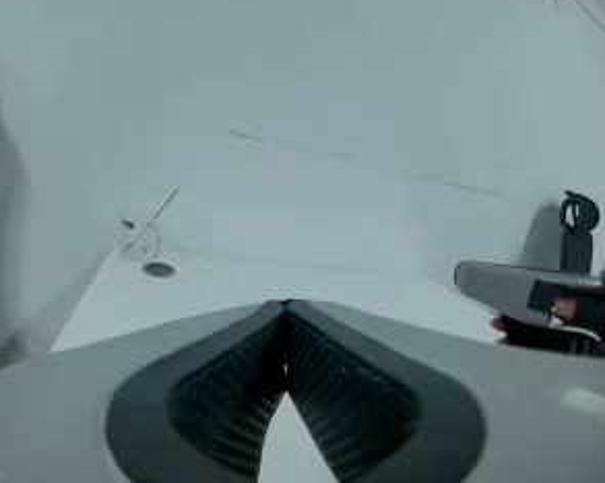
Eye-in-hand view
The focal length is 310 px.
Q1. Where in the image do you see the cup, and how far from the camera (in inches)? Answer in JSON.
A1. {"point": [145, 250], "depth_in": 24.5}

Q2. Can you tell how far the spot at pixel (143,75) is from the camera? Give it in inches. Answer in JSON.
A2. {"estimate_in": 23.0}

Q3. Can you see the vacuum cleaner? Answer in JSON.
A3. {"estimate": false}

